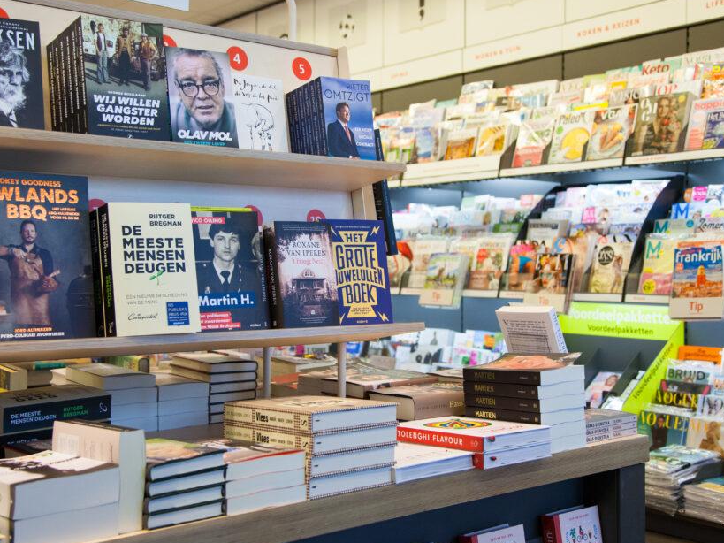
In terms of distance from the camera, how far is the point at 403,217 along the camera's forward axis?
15.3 ft

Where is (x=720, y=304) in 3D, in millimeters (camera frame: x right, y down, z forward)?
(1276, 118, 3094)

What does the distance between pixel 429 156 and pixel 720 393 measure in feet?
5.76

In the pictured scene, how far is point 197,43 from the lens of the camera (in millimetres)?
2404

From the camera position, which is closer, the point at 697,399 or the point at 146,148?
the point at 146,148

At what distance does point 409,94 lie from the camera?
19.3ft

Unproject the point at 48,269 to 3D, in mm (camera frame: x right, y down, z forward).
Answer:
(-675, -5, 1853)

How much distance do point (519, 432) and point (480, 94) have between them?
2781 mm

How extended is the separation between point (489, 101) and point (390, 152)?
0.59 m

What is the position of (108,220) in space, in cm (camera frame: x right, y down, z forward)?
(-56, -11, 189)

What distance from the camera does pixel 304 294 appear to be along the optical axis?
2.20 m

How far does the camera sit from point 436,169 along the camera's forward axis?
13.8ft

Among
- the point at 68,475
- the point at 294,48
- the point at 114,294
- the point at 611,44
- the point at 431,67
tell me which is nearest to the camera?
the point at 68,475

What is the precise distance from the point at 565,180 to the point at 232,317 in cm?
259

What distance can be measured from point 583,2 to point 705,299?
227cm

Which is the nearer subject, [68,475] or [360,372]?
[68,475]

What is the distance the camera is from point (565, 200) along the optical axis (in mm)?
4104

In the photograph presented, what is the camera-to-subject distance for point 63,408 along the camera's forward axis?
6.48 feet

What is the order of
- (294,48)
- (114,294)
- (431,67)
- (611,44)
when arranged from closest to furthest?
(114,294), (294,48), (611,44), (431,67)

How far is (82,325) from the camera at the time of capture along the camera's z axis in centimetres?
188

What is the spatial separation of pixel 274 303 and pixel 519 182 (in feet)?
8.52

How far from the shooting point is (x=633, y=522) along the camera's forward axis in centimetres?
266
